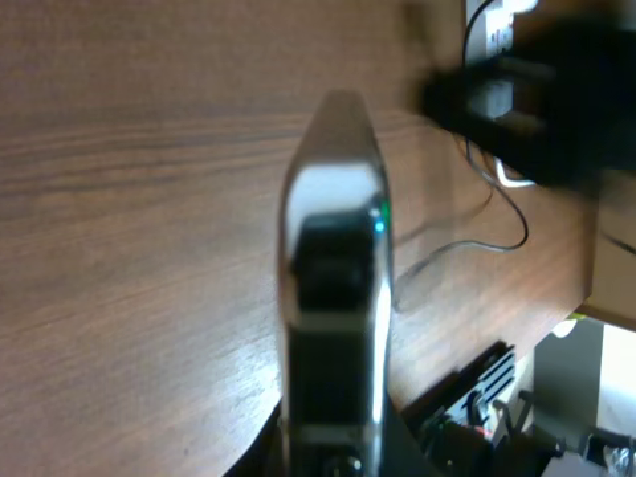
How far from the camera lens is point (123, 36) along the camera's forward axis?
0.260 meters

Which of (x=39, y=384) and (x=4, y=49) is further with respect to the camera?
(x=39, y=384)

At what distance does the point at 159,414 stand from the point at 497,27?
1.571 ft

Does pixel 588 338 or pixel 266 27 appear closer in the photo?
pixel 266 27

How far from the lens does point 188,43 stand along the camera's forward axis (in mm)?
282

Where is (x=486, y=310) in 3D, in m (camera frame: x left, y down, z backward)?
(-0.232, 0.099, -0.575)

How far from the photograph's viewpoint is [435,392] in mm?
527

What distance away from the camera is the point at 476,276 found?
0.544 metres

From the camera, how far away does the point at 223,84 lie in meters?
0.301

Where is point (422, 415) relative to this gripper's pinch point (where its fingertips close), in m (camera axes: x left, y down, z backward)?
(-0.119, 0.177, -0.409)

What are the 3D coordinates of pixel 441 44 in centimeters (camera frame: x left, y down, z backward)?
(-12.8, -19.9, -43.3)

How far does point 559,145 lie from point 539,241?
1.754 ft

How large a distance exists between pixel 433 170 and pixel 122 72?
310mm

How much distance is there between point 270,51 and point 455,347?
0.411 metres

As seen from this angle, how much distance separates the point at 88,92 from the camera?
253 mm

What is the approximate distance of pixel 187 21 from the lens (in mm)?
280

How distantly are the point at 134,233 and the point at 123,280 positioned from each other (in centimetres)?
3.0

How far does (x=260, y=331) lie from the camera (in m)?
0.351

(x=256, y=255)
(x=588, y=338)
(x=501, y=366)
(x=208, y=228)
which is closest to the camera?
(x=208, y=228)

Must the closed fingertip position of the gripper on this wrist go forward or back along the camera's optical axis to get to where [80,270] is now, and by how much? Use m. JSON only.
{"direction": "forward", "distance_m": 0.170}

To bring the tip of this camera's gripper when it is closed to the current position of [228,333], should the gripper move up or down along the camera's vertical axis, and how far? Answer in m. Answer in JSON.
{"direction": "down", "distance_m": 0.038}

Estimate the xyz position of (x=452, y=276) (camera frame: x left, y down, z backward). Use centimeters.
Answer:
(-16.2, 4.5, -50.9)

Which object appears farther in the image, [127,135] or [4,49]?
[127,135]

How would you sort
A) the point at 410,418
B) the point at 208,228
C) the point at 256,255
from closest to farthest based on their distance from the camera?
the point at 208,228 → the point at 256,255 → the point at 410,418

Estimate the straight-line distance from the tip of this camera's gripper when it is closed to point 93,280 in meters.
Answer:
0.225

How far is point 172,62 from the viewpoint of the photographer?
0.279 m

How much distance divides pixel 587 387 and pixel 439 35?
2.245 m
